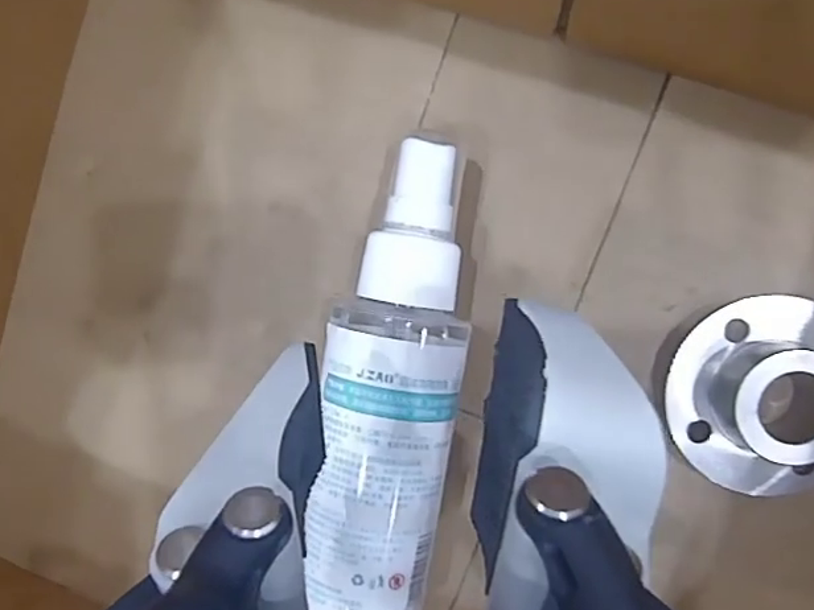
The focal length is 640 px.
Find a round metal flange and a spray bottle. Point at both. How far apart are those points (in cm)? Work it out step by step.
Round metal flange: at (771, 394), depth ≈ 17.0 cm
Spray bottle: at (395, 354), depth ≈ 14.6 cm
Difference in the image plane ≈ 10.3 cm
Depth difference = 17.0 - 14.6 = 2.4 cm
Distance = √(difference in the image plane² + depth difference²) = √(10.3² + 2.4²) = 10.6 cm
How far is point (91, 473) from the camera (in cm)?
21.9
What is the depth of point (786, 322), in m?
0.169
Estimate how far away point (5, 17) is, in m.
0.173
